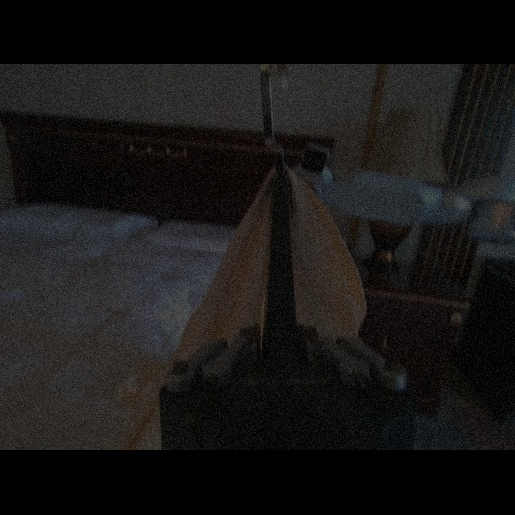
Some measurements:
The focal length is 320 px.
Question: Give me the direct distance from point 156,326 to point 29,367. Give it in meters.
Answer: Approx. 0.274 m.

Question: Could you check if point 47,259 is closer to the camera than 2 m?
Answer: Yes.

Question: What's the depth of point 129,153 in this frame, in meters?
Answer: Approx. 1.839 m.

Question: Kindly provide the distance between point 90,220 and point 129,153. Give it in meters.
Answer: Approx. 0.469 m.

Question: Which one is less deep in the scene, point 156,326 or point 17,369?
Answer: Point 17,369.

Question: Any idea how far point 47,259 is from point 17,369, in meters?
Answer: Approx. 0.538 m.

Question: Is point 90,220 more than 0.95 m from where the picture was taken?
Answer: Yes.

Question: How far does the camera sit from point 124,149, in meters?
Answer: Approx. 1.835 m.

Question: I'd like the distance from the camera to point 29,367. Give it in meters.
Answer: Approx. 0.632 m.

